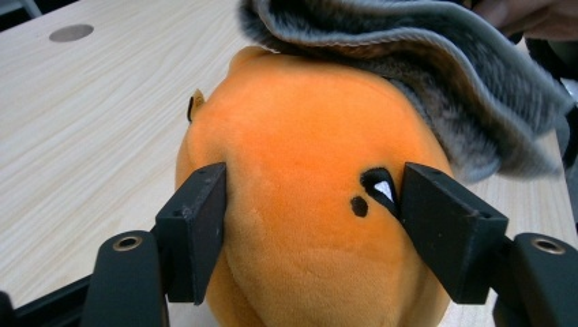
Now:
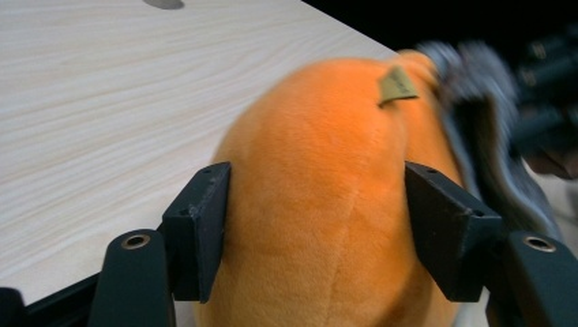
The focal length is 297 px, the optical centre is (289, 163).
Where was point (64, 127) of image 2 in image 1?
[1, 194]
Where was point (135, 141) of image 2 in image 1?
[74, 181]
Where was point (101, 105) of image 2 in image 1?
[32, 160]
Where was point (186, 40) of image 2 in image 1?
[102, 64]
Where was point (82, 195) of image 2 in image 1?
[34, 251]
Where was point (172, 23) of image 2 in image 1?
[84, 52]
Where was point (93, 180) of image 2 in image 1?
[41, 233]
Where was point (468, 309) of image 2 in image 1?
hidden
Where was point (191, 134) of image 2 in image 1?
[126, 154]
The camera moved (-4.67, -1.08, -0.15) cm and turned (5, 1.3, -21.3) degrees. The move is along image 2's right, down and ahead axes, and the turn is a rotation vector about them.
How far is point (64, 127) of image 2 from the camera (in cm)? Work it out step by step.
Match in image 1: (1, 194)
Lens distortion: small
Corrected for the turn = (1, 194) rotated by (-5, -1.3, 21.3) degrees = (-8, 110)
Shift in x = -8 - 64 = -72 px
Pixels from centre = -8 - 289 = -297 px
Depth = (focal length * move right - pixels from centre * move ahead) / shift = (297 * (-4.67) - (-297) * (-0.15)) / (-72) = (-1386.99 - 44.55) / (-72) = -1431.54 / (-72) = 19.9 cm
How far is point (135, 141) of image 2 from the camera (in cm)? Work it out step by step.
Match in image 1: (74, 181)
Lens distortion: small
Corrected for the turn = (74, 181) rotated by (-5, -1.3, 21.3) degrees = (68, 125)
Shift in x = 68 - 135 = -67 px
Pixels from centre = 68 - 289 = -221 px
Depth = (focal length * move right - pixels from centre * move ahead) / shift = (297 * (-4.67) - (-221) * (-0.15)) / (-67) = (-1386.99 - 33.15) / (-67) = -1420.14 / (-67) = 21.2 cm
